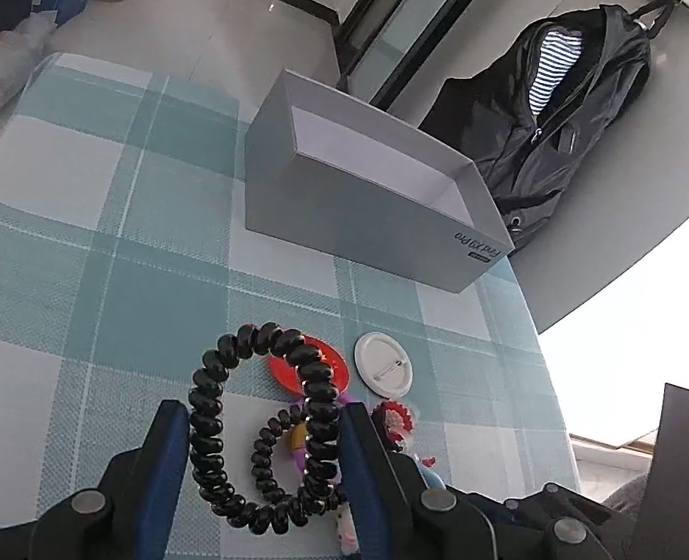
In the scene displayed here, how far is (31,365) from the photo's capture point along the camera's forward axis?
0.149 meters

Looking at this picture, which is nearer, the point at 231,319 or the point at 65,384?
the point at 65,384

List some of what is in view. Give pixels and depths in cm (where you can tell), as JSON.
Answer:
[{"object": "grey open box", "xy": [372, 187], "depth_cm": 25.4}, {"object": "black coil hair tie", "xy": [214, 444]}, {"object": "dark jacket", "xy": [563, 113], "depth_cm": 51.4}]

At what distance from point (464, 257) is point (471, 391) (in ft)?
0.307

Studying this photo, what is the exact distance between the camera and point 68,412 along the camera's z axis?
0.488 feet

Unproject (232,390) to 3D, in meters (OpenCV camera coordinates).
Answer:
(-0.051, 0.051, 0.201)

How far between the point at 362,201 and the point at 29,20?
1.039 meters

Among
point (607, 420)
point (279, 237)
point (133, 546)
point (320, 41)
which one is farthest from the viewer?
point (320, 41)

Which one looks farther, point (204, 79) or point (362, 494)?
point (204, 79)

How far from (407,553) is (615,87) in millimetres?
618

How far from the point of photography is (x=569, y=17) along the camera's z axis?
533mm

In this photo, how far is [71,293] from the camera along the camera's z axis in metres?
0.177

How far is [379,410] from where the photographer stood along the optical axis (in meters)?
0.225

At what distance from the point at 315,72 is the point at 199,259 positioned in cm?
160.9

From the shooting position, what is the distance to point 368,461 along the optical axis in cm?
8.9

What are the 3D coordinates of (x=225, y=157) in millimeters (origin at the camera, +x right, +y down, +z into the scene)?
(-79, -85, 294)

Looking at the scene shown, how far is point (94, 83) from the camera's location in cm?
26.5

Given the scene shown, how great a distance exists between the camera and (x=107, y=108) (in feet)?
0.848
